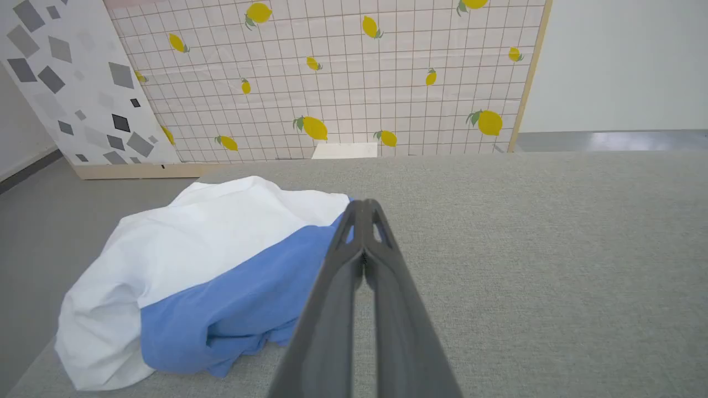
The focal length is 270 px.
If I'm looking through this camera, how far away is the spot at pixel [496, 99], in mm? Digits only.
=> 858
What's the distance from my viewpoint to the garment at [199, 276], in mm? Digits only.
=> 209
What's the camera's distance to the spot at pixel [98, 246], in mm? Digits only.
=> 913
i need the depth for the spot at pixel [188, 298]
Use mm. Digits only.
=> 191
